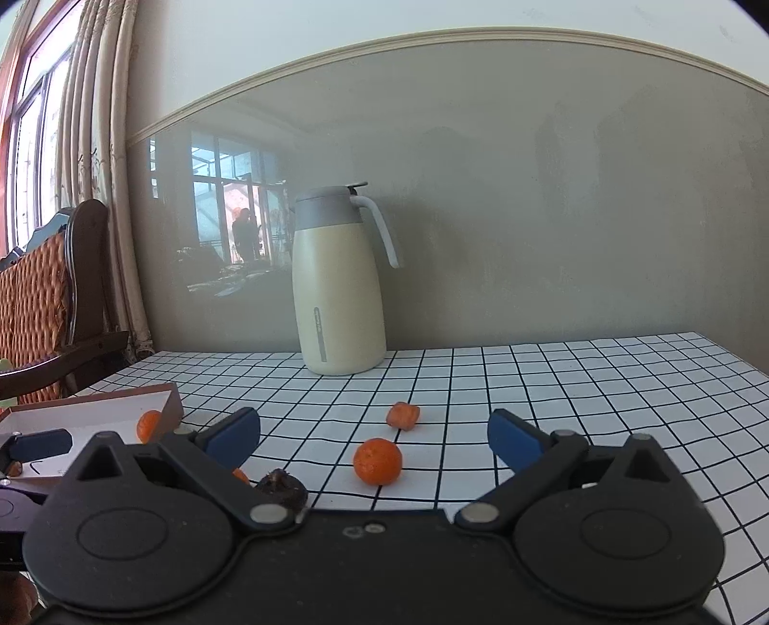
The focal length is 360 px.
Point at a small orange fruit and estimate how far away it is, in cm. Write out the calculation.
Location: (403, 415)
Endpoints: (388, 411), (417, 420)
Size in pixels = √((417 − 388)² + (420 − 411)²) = 30 px
Real size ≈ 3.1 cm
Depth = focal length × real size / size in pixels = 360 × 3.1 / 30 = 37.2 cm
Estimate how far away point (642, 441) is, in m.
0.07
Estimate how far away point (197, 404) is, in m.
0.45
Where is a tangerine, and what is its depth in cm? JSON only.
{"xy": [377, 460], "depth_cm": 26.3}
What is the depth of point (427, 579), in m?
0.04
